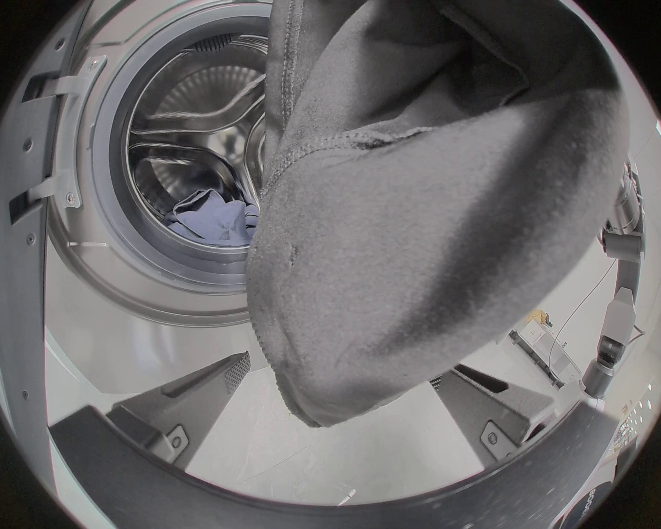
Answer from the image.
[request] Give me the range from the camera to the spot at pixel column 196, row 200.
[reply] 28.2 centimeters
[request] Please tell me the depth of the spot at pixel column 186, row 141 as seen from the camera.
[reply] 26.2 centimeters
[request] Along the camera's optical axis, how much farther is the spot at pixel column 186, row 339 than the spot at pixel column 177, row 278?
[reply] 4.9 centimeters
